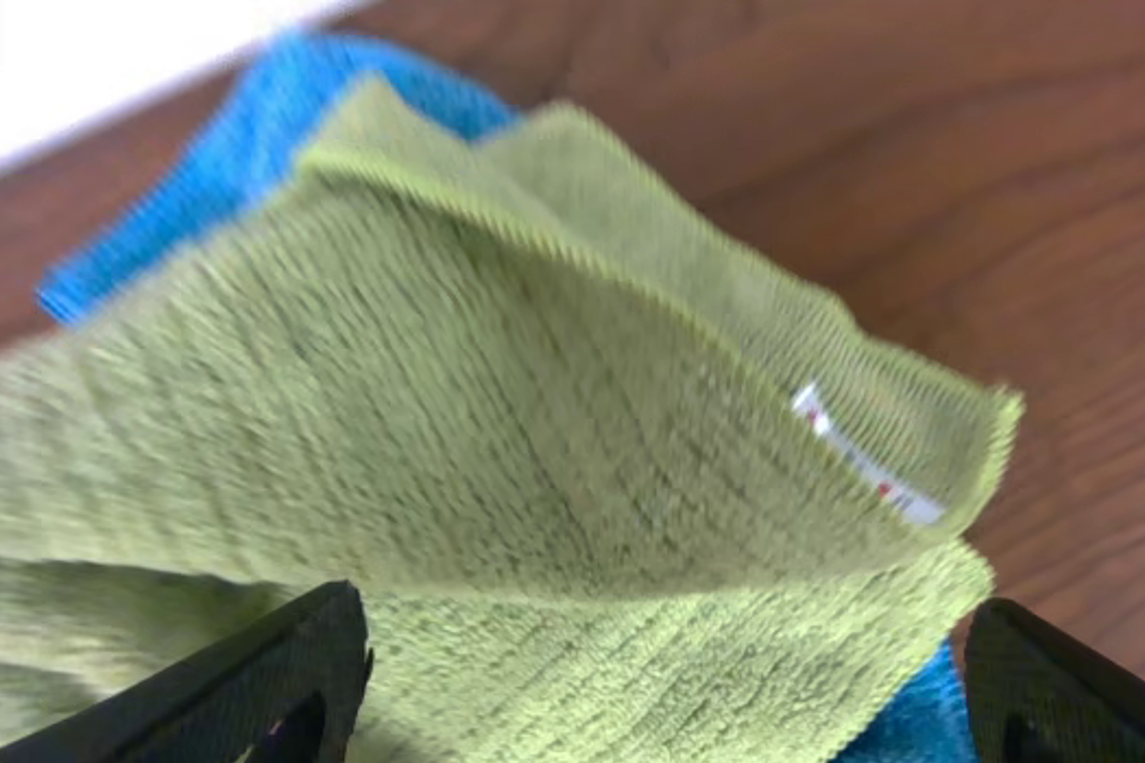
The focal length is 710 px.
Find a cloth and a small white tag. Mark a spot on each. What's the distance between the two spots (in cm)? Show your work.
Cloth: pixel (454, 371), depth ≈ 13.5 cm
Small white tag: pixel (919, 509), depth ≈ 13.6 cm
Offset across the image ≈ 9.3 cm
Depth offset = 13.6 - 13.5 = 0.1 cm
Distance = sqrt(offset across the image^2 + depth offset^2) = sqrt(9.3^2 + 0.1^2) = 9.3 cm
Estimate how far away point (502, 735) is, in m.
0.137
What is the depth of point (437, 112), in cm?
18.1
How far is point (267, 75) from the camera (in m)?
0.182
